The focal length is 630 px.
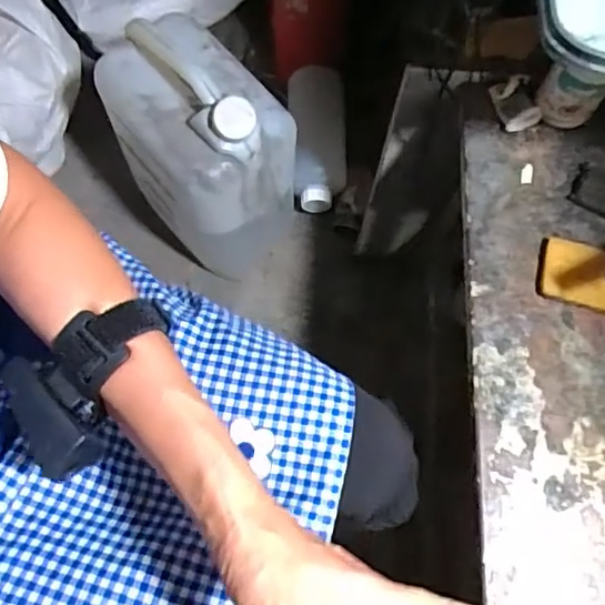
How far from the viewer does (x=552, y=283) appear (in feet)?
1.66

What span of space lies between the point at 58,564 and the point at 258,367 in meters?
0.17

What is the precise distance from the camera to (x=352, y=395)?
1.366 ft

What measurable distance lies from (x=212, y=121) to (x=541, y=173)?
31.6 centimetres

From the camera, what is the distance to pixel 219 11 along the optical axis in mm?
967

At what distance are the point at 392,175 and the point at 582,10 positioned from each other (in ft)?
1.26

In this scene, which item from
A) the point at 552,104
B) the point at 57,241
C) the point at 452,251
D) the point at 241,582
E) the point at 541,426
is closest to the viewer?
the point at 241,582

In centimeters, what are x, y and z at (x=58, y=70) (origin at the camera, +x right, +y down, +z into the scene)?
(-33.6, -31.9, 83.4)

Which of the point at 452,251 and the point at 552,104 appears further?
the point at 452,251

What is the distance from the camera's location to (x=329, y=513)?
0.39m

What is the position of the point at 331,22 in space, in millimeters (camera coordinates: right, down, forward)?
(39, -374, 823)

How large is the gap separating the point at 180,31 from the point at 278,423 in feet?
1.68

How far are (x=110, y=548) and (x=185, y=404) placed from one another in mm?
131

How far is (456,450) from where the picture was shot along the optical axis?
2.635 feet

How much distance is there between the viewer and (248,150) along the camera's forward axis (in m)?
0.64

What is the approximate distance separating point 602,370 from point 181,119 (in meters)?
0.47

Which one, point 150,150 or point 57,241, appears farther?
point 150,150

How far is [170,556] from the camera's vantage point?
1.229 feet

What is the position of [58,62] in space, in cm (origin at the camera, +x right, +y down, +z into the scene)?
(-33.7, -33.0, 83.6)

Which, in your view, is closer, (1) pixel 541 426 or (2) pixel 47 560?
(2) pixel 47 560

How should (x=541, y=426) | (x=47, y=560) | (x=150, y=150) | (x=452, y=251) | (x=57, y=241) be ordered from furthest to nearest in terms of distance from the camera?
(x=452, y=251)
(x=150, y=150)
(x=541, y=426)
(x=47, y=560)
(x=57, y=241)

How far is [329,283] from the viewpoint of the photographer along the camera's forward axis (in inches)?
35.56

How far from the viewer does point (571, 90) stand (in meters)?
0.50
